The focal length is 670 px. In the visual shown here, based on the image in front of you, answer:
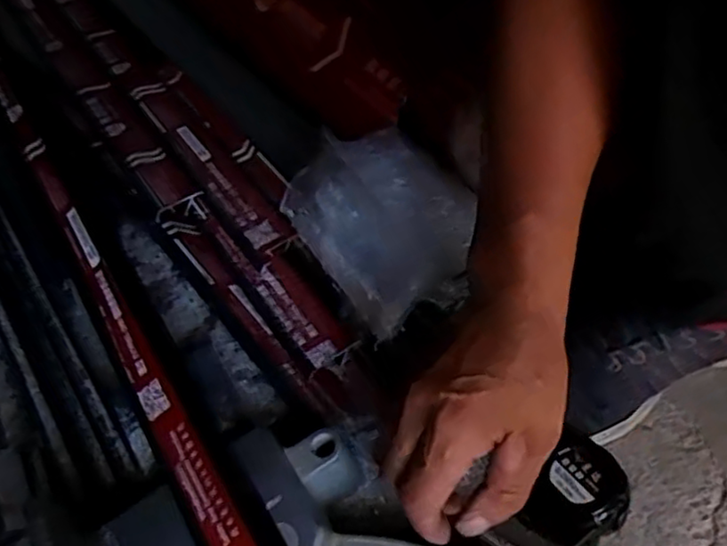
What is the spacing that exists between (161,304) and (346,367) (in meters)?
0.190

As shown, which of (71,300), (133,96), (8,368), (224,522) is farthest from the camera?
(133,96)

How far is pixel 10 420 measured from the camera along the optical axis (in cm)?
55.4

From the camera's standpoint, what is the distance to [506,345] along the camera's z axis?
13.96 inches

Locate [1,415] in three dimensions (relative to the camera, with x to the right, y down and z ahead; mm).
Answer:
(-279, 111, 561)

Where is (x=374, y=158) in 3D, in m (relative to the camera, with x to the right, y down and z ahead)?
(0.010, -0.091, 0.541)

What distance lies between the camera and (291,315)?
552mm

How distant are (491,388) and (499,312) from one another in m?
0.041

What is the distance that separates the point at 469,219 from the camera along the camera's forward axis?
52.6 centimetres

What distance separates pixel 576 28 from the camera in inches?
12.53

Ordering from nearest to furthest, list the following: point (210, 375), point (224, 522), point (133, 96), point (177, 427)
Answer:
point (224, 522), point (177, 427), point (210, 375), point (133, 96)

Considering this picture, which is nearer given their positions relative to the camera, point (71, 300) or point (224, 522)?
point (224, 522)

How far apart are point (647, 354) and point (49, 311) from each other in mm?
495

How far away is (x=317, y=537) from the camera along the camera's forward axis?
1.291ft

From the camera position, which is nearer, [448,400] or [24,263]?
[448,400]

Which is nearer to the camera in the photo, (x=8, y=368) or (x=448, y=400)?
(x=448, y=400)

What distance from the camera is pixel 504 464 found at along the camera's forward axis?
356 millimetres

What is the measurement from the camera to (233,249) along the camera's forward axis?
2.022ft

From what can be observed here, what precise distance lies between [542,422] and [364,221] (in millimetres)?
213

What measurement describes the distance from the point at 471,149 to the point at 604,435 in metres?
0.246

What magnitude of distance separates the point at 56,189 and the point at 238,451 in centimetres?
29.5

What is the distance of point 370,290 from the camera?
52.4cm

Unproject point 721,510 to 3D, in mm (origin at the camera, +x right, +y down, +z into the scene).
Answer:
(256, 171, 458)
